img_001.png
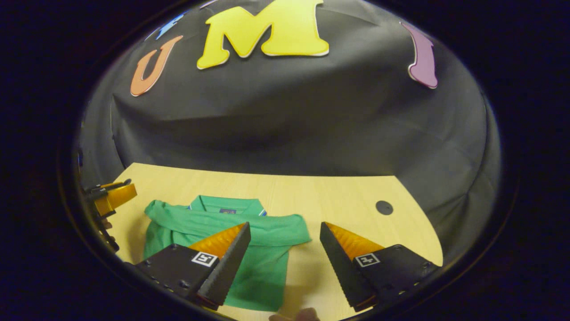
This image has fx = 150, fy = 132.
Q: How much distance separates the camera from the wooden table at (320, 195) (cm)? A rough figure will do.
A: 32 centimetres
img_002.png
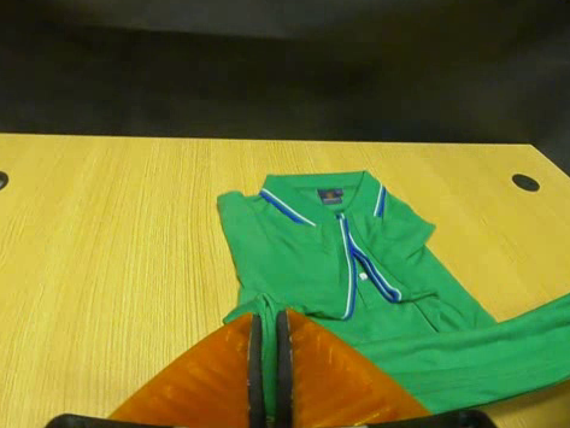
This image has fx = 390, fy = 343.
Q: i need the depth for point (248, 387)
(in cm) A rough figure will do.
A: 10 centimetres
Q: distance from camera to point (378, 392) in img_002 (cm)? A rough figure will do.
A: 9 centimetres
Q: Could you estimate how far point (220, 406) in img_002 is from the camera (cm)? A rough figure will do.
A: 9 centimetres
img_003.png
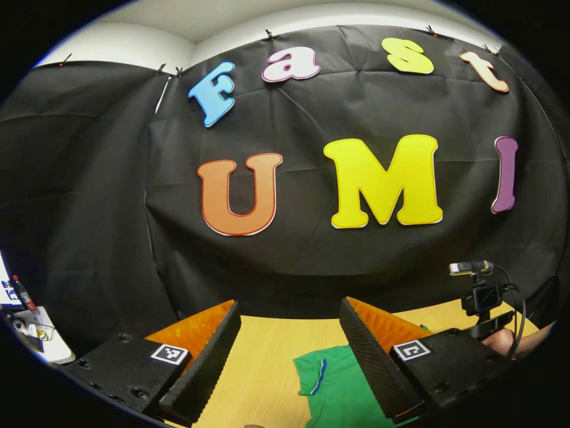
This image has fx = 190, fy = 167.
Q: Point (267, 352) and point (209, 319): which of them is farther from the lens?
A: Point (267, 352)
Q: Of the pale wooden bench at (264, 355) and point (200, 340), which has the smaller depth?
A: Point (200, 340)
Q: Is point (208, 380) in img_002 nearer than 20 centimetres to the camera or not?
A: Yes
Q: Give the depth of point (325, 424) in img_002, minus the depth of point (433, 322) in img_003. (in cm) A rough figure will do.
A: -23 centimetres
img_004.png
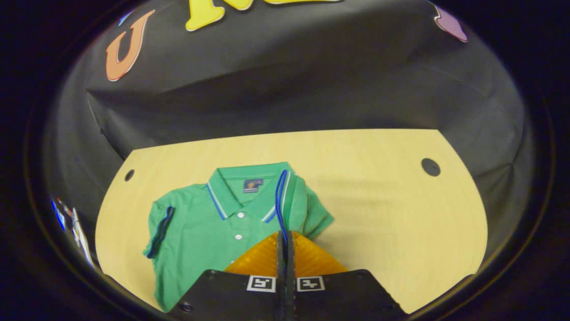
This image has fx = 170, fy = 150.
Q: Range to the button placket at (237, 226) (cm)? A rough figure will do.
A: 22 centimetres
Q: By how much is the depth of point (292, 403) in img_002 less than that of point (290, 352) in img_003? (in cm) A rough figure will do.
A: 25 centimetres
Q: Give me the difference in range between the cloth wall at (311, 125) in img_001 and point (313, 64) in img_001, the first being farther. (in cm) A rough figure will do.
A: 10 centimetres
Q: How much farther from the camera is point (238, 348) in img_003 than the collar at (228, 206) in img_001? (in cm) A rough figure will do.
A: 9 centimetres
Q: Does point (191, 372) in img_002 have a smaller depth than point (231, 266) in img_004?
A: No
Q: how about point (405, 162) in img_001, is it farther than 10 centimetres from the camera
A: Yes
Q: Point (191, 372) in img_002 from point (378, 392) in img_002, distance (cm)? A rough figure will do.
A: 5 centimetres
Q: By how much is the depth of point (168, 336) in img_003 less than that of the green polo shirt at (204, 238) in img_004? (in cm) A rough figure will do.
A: 13 centimetres
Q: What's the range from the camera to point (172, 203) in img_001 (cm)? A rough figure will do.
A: 25 centimetres
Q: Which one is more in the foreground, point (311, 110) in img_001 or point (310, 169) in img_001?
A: Point (311, 110) in img_001
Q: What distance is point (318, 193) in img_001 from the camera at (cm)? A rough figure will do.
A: 33 centimetres
